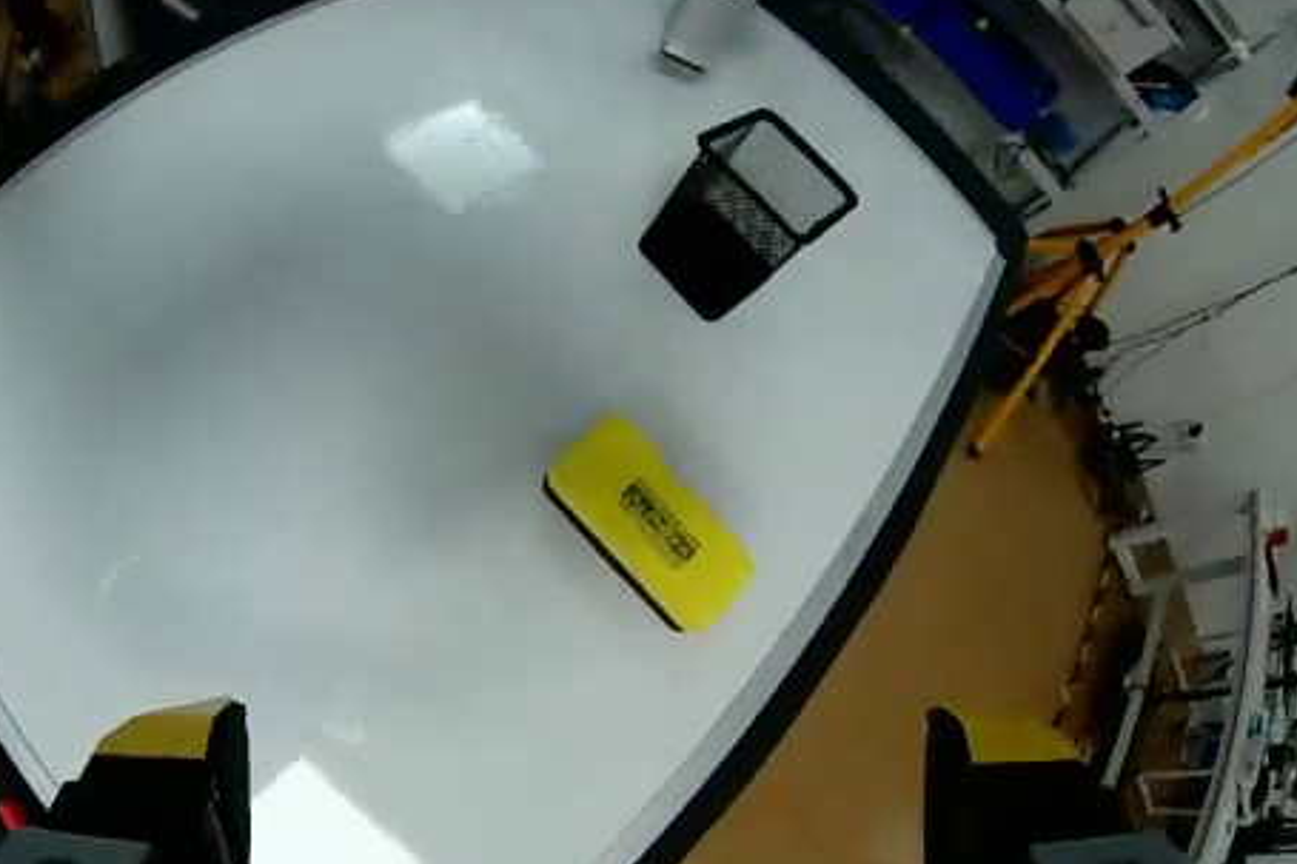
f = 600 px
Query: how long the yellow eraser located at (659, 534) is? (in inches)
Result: 4.3
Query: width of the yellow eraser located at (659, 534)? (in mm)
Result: 53
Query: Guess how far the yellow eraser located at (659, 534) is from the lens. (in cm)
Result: 28.1
